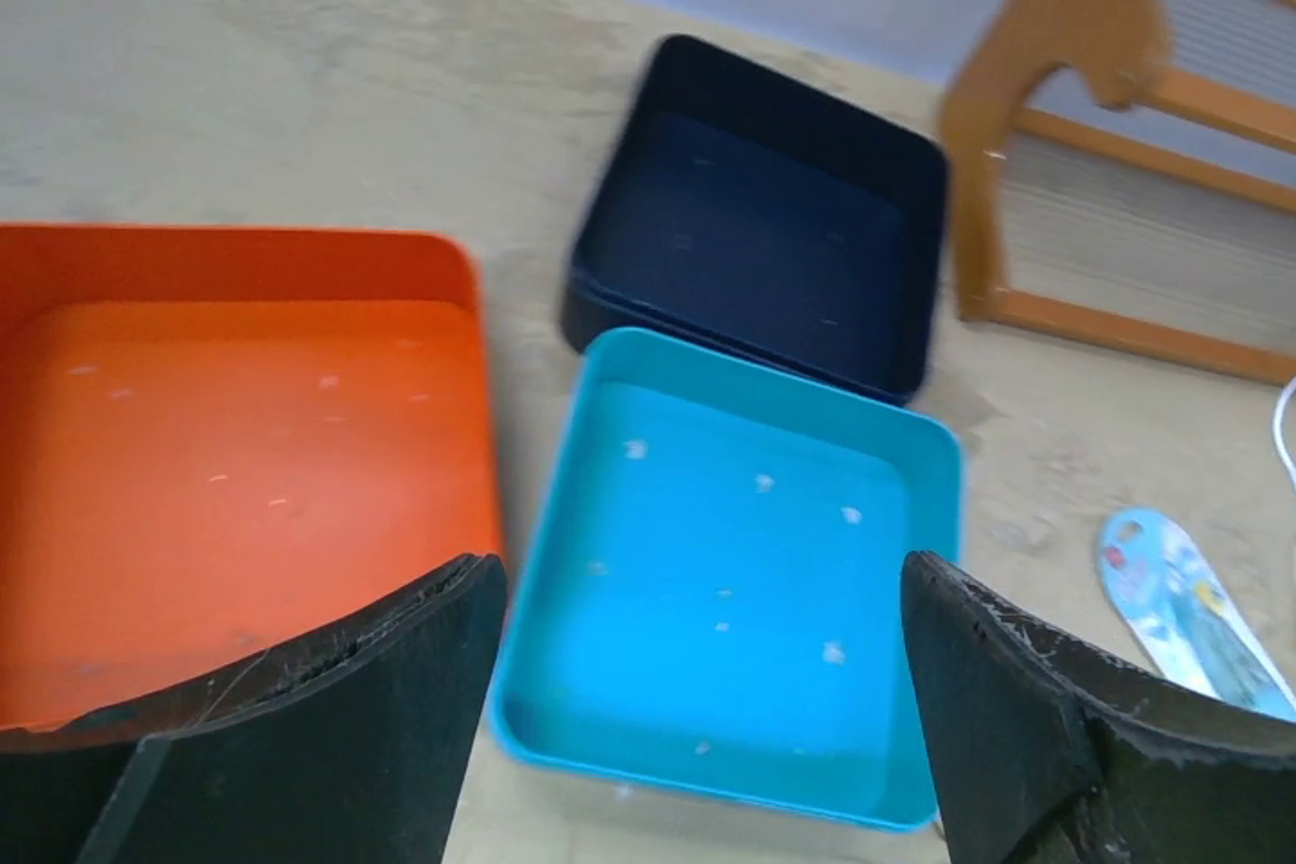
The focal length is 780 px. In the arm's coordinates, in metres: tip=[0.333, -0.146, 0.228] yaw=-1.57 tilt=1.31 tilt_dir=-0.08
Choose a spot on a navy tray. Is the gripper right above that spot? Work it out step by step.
Navy tray: pixel (760, 216)
Spot straight below the gripper: (571, 711)
Gap right in the image ~ 0.083 m
Gap up in the image ~ 0.285 m
Image right, in the arm's axes = (cos(yaw), sin(yaw)) = (cos(-1.57), sin(-1.57)) = (0.001, -1.000)
Image up, in the arm's axes = (-sin(yaw), cos(yaw)) = (1.000, 0.001)
Move = gap right * image right + gap up * image up = 0.083 * (0.001, -1.000) + 0.285 * (1.000, 0.001) = (0.285, -0.083) m
Goal = tip + move = (0.333, -0.146) + (0.285, -0.083) = (0.618, -0.229) m
Length of the move = sqrt(0.285**2 + (-0.083)**2) = 0.297 m
Lined up (within 0.02 m)? 0.297 >= 0.02, so no
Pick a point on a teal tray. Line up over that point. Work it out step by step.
Teal tray: pixel (760, 468)
Spot straight below the gripper: (571, 711)
Gap right in the image ~ 0.084 m
Gap up in the image ~ 0.122 m
Image right, in the arm's axes = (cos(yaw), sin(yaw)) = (cos(-1.57), sin(-1.57)) = (0.001, -1.000)
Image up, in the arm's axes = (-sin(yaw), cos(yaw)) = (1.000, 0.001)
Move = gap right * image right + gap up * image up = 0.084 * (0.001, -1.000) + 0.122 * (1.000, 0.001) = (0.122, -0.084) m
Goal = tip + move = (0.333, -0.146) + (0.122, -0.084) = (0.455, -0.230) m
Length of the move = sqrt(0.122**2 + (-0.084)**2) = 0.148 m
Lined up already (within 0.02 m)? 0.148 >= 0.02, so no
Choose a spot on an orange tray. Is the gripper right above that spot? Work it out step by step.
Orange tray: pixel (218, 452)
Spot straight below the gripper: (571, 711)
Gap right in the image ~ -0.159 m
Gap up in the image ~ 0.097 m
Image right, in the arm's axes = (cos(yaw), sin(yaw)) = (cos(-1.57), sin(-1.57)) = (0.001, -1.000)
Image up, in the arm's axes = (-sin(yaw), cos(yaw)) = (1.000, 0.001)
Move = gap right * image right + gap up * image up = -0.159 * (0.001, -1.000) + 0.097 * (1.000, 0.001) = (0.097, 0.159) m
Goal = tip + move = (0.333, -0.146) + (0.097, 0.159) = (0.430, 0.013) m
Length of the move = sqrt(0.097**2 + 0.159**2) = 0.186 m
Lined up (within 0.02 m)? 0.186 >= 0.02, so no
